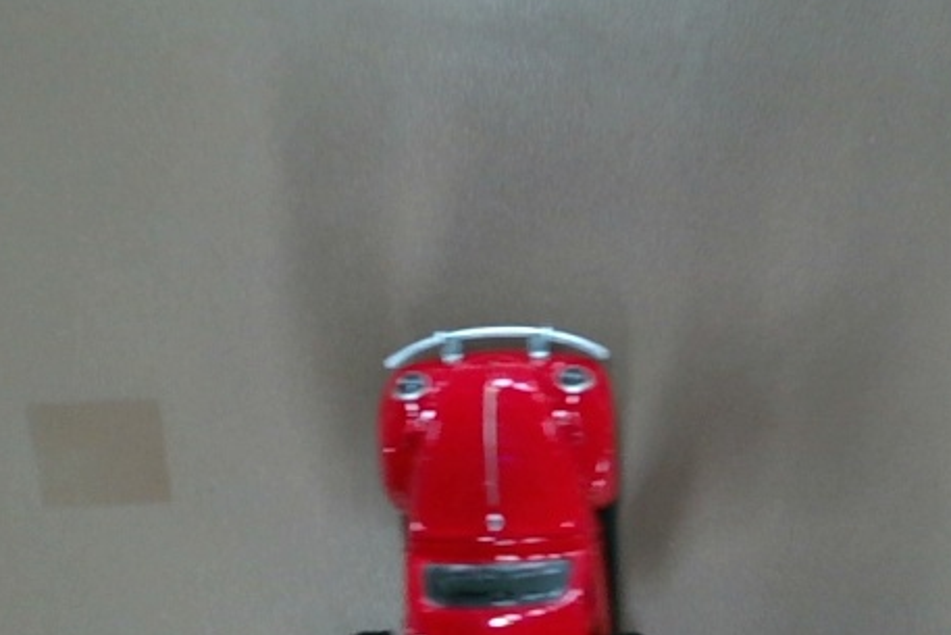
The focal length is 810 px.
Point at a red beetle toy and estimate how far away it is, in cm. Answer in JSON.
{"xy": [496, 434], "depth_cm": 13.8}
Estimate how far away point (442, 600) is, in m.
0.14
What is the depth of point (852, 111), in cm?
15.9
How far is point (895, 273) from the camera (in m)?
0.16
